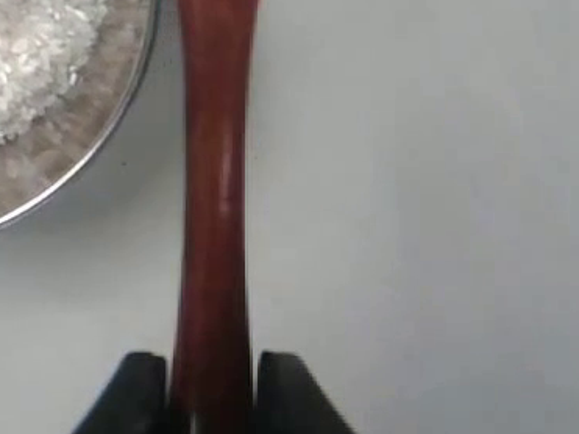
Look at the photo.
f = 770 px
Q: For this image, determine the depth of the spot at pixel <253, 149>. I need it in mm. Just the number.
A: 284
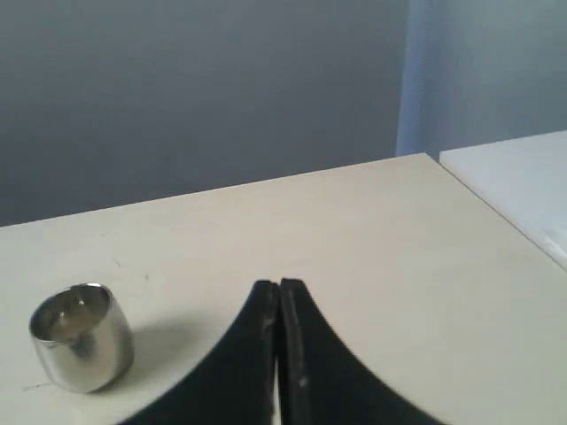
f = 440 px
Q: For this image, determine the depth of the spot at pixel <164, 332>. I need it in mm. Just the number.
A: 439
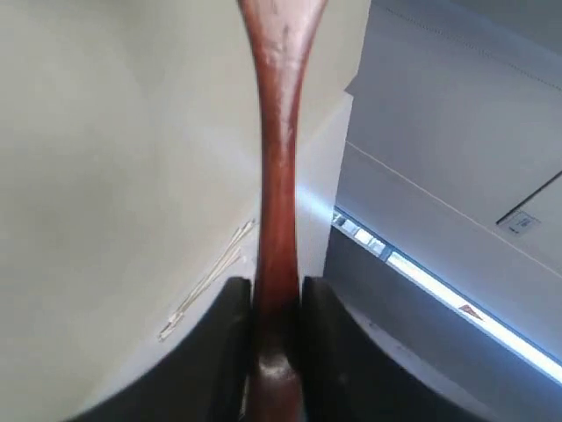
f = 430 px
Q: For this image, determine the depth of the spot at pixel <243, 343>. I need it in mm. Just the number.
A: 92
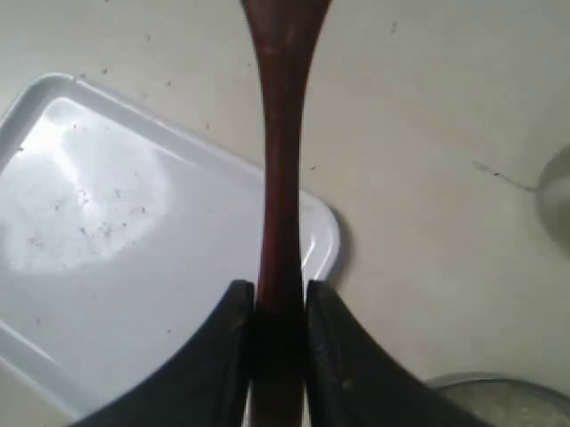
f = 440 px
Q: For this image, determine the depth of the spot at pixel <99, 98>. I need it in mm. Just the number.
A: 326
